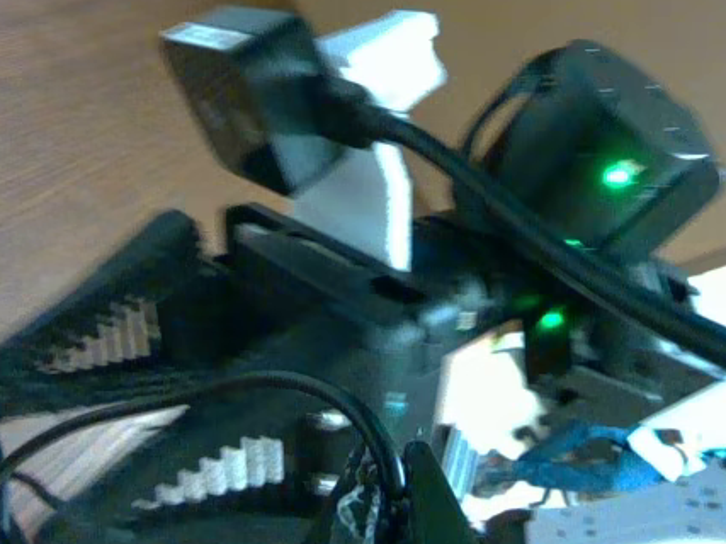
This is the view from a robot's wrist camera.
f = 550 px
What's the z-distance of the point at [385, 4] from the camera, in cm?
82.3
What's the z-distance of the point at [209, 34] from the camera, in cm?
14.2
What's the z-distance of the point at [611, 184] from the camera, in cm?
16.0
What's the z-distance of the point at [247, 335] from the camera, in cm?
19.0
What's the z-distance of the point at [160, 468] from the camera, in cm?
11.5
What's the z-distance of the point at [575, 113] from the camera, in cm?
16.1
